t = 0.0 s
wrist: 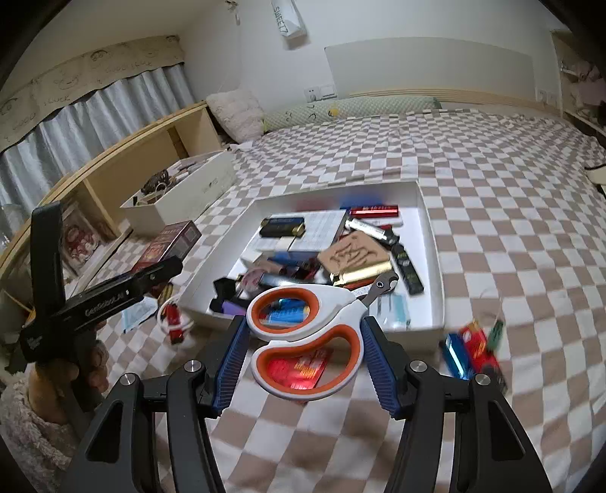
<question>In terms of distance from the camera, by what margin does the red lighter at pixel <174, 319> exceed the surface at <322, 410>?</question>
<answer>131 mm.</answer>
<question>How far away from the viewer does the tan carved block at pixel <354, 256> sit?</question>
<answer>281 mm.</answer>
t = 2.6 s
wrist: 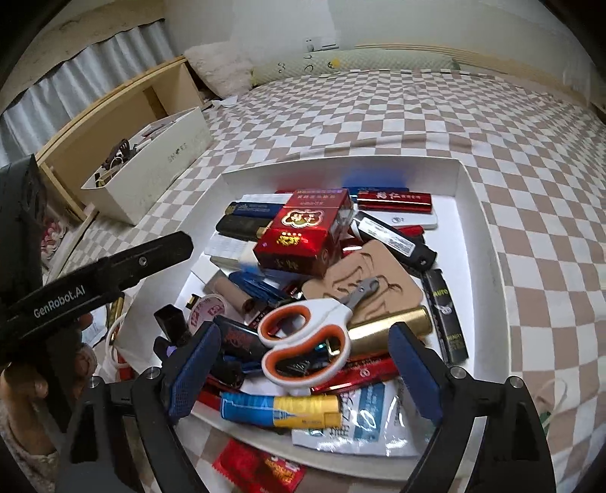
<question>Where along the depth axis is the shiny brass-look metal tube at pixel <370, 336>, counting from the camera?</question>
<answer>139 mm.</answer>
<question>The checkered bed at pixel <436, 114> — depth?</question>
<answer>343 mm.</answer>
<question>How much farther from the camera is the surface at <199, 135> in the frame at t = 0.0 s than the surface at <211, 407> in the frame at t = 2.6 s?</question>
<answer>856 mm.</answer>
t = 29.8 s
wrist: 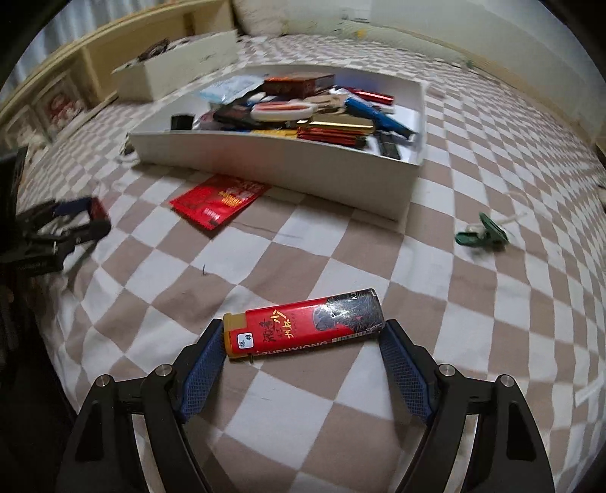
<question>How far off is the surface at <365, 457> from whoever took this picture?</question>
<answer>76 mm.</answer>
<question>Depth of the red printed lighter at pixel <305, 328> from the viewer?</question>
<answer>106 mm.</answer>
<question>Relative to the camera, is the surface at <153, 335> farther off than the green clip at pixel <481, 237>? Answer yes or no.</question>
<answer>No.</answer>
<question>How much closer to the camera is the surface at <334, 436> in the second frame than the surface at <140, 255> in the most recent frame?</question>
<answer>35 mm.</answer>
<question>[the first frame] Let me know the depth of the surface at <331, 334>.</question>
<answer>110 mm.</answer>
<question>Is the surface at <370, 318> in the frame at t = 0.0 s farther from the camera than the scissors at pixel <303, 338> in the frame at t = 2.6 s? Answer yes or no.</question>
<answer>No.</answer>
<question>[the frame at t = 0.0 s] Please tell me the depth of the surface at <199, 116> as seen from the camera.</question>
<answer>915 mm.</answer>
